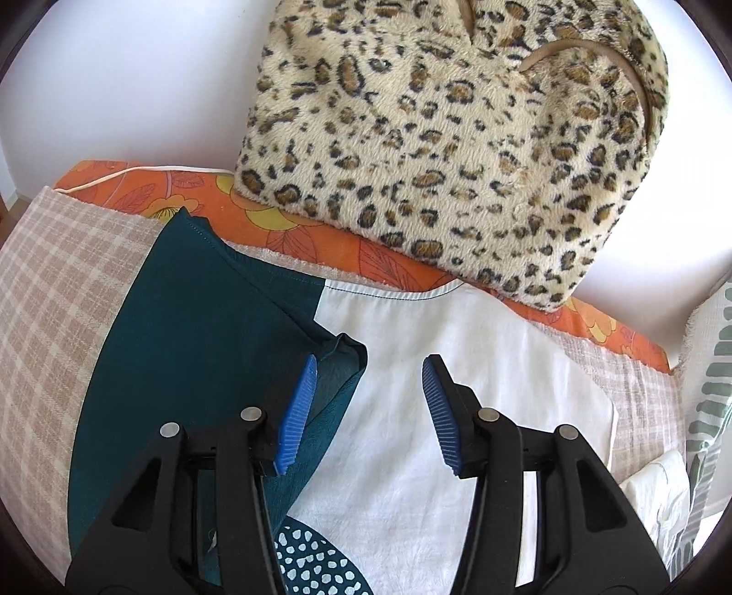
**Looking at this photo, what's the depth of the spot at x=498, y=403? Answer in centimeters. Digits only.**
18.4

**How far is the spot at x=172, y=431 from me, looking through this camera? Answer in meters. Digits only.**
0.061

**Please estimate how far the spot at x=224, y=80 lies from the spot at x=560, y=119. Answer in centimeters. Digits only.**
33.3

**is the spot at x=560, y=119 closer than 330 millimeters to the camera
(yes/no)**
Yes.

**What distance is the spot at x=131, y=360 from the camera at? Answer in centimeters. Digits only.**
12.7

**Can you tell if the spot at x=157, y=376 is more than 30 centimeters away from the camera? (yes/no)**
No.

